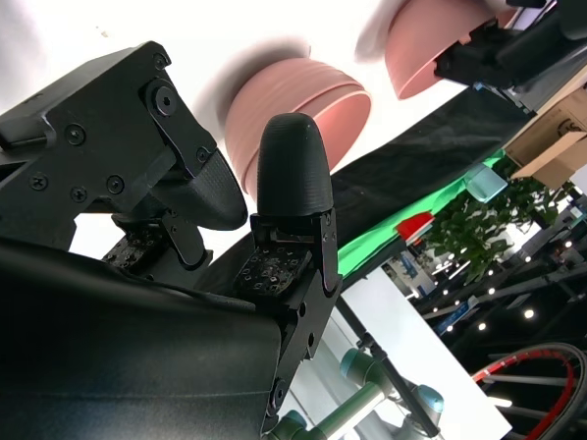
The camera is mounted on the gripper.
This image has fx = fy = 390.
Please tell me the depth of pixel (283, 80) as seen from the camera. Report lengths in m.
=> 0.289 m
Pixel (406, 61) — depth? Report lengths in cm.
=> 35.5 cm
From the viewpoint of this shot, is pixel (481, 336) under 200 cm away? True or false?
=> false
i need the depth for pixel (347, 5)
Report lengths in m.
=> 0.303 m
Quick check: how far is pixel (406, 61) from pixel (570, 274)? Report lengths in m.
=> 4.903 m
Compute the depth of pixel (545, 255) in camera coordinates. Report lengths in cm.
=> 442.7 cm
